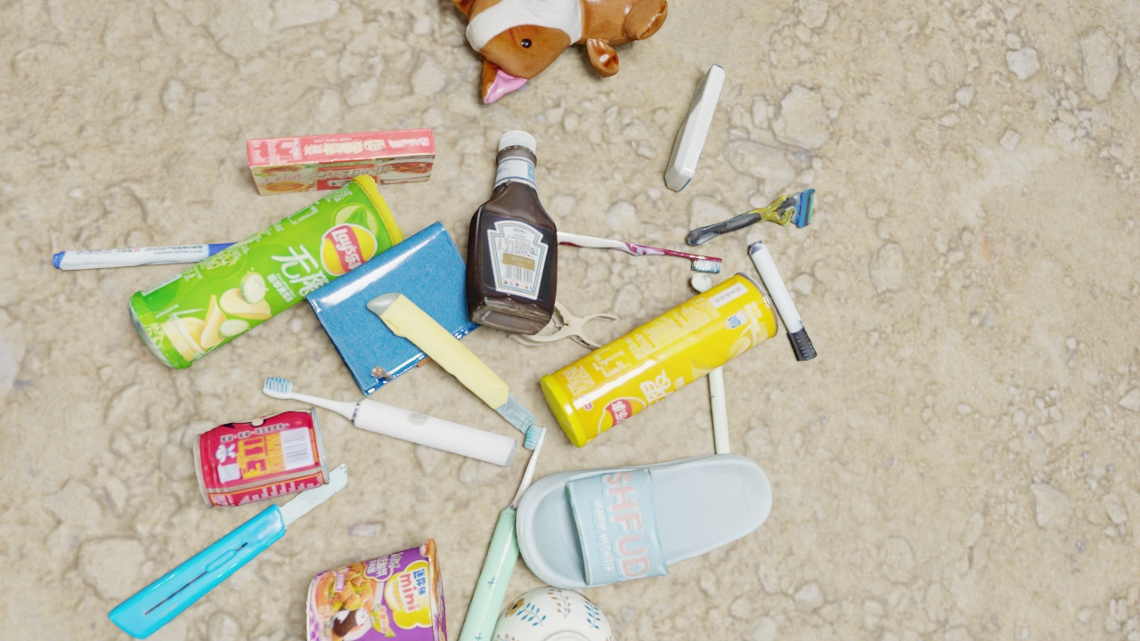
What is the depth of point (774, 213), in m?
0.818
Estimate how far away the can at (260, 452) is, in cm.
65.8
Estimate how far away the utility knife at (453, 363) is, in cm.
70.6
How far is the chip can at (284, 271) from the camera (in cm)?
68.2
